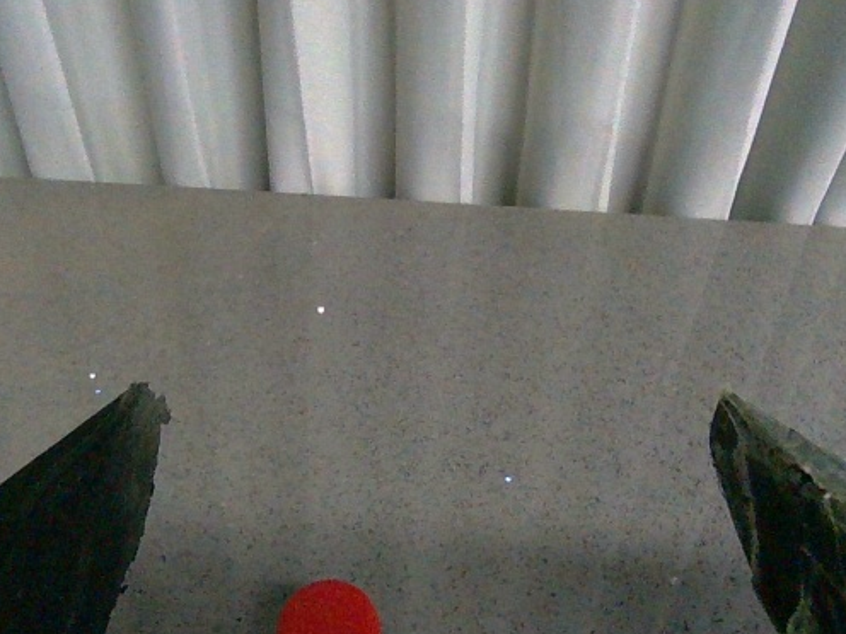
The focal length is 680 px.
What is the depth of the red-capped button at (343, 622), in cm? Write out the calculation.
True size ≈ 3.7 cm
Edges: (278, 622), (381, 622)
Size in pixels = 381 - 278 = 103 px
Distance from the camera = focal length × true size / size in pixels = 680 × 3.7 / 103 = 24.4 cm
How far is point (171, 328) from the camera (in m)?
0.52
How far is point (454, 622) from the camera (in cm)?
31.8
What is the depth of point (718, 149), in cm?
62.4
